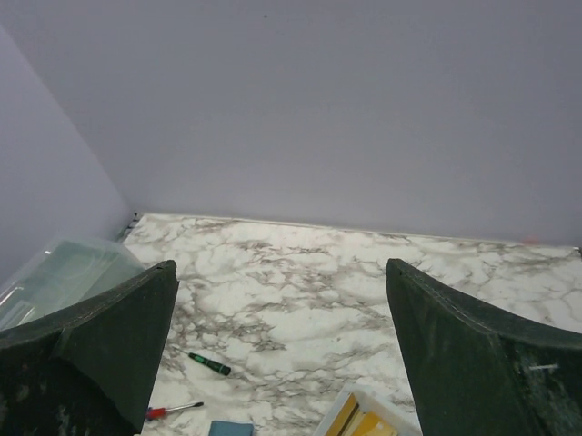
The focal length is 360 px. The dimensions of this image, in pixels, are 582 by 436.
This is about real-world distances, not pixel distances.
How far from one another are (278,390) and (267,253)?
328 millimetres

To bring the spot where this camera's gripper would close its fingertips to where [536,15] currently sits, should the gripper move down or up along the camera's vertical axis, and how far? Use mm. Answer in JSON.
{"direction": "up", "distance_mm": 300}

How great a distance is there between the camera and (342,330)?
70.4cm

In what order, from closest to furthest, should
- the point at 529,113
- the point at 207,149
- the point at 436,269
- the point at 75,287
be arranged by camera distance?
the point at 529,113
the point at 75,287
the point at 436,269
the point at 207,149

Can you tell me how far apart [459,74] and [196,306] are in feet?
2.256

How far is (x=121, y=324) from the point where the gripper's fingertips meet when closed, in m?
0.065

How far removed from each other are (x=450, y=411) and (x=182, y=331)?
2.480 ft

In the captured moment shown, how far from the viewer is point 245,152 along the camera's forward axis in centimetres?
80.7

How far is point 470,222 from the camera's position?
2.552 feet

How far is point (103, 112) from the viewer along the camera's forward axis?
2.745 feet

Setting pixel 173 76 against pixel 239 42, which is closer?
pixel 239 42

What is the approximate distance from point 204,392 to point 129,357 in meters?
0.634

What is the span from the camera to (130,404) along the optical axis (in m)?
0.106

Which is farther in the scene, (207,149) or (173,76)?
(207,149)

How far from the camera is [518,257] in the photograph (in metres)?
0.751

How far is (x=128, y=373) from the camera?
0.345 ft

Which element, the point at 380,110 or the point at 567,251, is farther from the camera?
the point at 567,251

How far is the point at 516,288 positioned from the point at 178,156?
2.638 ft

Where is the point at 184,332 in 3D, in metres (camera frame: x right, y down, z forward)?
(-0.235, 0.240, 0.759)

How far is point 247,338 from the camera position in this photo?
72.5 centimetres

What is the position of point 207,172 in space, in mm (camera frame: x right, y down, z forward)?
(-215, -121, 890)

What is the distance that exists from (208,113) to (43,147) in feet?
1.379

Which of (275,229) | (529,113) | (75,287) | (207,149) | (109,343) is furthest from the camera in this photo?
(275,229)

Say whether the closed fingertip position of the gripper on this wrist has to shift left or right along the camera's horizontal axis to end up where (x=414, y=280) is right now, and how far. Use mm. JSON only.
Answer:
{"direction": "right", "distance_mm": 45}

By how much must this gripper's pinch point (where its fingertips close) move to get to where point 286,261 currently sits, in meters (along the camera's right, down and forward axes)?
(-0.011, 0.077, 0.701)

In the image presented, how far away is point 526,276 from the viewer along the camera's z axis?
0.717 metres

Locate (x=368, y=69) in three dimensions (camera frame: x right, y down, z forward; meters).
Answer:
(0.126, -0.254, 0.596)
